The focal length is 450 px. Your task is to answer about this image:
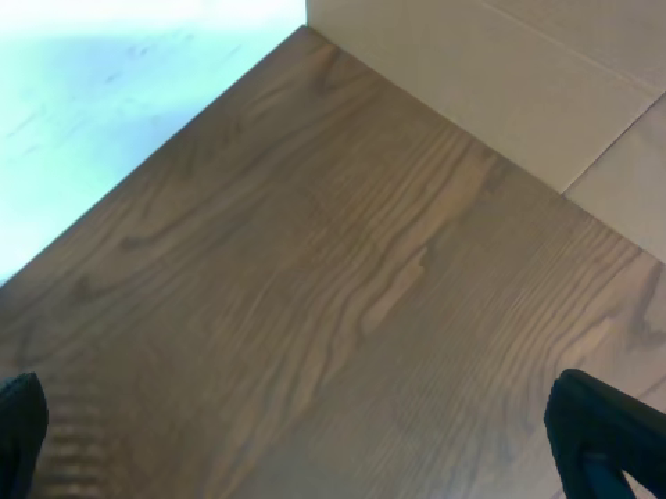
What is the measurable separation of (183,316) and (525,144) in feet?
1.401

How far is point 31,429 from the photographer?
0.085 meters

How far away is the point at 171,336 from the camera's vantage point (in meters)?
0.483

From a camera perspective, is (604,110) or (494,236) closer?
(604,110)

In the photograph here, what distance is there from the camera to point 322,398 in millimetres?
462

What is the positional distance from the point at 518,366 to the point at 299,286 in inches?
9.53

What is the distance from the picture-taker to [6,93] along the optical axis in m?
0.367

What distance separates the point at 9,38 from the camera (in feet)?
1.114

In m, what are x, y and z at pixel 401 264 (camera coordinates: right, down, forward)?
(0.076, 0.016, 0.511)

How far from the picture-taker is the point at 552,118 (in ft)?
1.526

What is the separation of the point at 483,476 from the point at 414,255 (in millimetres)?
229

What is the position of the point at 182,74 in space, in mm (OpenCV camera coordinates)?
(-177, -206, 513)

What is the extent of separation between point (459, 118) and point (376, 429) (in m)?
0.372

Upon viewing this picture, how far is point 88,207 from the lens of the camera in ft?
1.749

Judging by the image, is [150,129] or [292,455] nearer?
[292,455]

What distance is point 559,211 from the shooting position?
1.743 feet

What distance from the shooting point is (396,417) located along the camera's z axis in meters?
0.455

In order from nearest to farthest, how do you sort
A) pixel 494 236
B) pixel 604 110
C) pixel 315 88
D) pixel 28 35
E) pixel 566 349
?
pixel 28 35 → pixel 604 110 → pixel 566 349 → pixel 494 236 → pixel 315 88

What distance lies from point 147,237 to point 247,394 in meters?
0.220

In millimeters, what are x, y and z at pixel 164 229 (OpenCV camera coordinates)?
(-202, -24, 526)

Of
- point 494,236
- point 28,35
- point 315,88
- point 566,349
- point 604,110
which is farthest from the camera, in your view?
point 315,88

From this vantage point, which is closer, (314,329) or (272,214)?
(314,329)

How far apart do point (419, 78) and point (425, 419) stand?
15.39 inches
